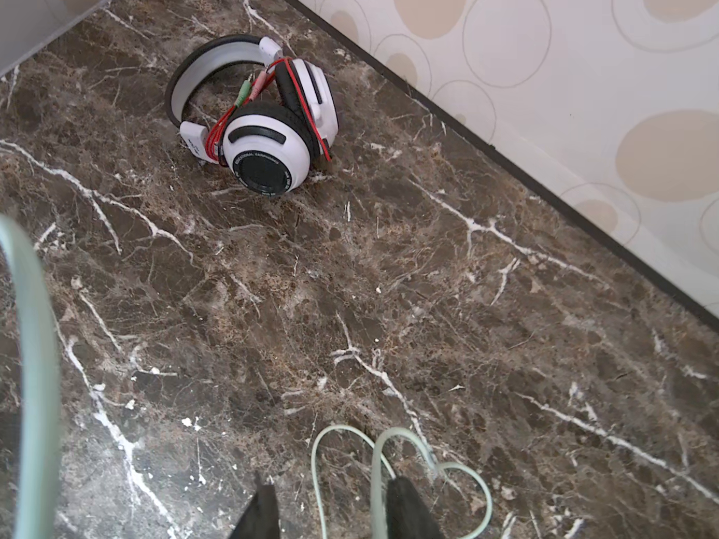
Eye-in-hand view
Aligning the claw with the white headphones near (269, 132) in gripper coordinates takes 6.3 centimeters left and 6.8 centimeters up.
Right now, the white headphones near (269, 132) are 34.2 centimeters from the gripper tips.
